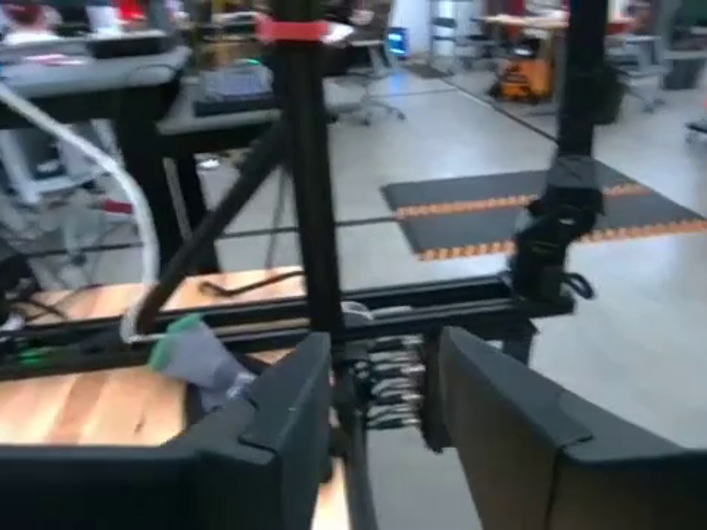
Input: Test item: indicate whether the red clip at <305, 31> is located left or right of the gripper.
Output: left
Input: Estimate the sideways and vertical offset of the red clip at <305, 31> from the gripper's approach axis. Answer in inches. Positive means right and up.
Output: -1.7, 4.1
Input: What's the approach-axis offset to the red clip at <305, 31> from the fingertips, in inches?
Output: 12.3
